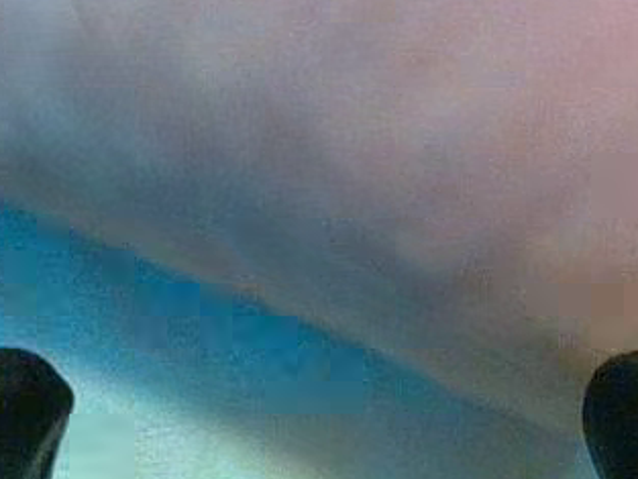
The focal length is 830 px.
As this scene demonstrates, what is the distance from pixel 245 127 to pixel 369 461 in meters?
0.109

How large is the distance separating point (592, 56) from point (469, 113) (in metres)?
0.014

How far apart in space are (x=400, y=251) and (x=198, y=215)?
3.4 centimetres

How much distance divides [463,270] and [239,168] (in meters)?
0.033

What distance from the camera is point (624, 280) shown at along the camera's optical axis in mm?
99

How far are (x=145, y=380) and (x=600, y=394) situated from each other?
13.3 centimetres

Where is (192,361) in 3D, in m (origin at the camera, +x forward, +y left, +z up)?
(0.206, 0.032, -0.031)

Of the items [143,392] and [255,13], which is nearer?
[255,13]

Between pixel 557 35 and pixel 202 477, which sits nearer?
pixel 557 35

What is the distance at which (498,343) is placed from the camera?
111 mm

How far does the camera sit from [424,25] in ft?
0.306

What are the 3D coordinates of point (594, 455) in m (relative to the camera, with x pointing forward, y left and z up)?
(0.102, -0.034, -0.027)

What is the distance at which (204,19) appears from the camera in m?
0.104

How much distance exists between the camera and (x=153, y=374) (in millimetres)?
206

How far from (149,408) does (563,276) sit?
0.427ft

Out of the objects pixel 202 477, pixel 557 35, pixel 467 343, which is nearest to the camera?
pixel 557 35

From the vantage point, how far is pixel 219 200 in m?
0.119

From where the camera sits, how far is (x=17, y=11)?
4.70 inches

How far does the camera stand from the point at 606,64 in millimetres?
89

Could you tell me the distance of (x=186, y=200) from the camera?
12.3cm

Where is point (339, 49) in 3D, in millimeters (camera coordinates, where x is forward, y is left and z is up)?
(98, -2, 22)

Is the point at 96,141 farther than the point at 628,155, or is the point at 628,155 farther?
the point at 96,141

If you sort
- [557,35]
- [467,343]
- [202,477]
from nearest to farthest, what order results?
[557,35], [467,343], [202,477]
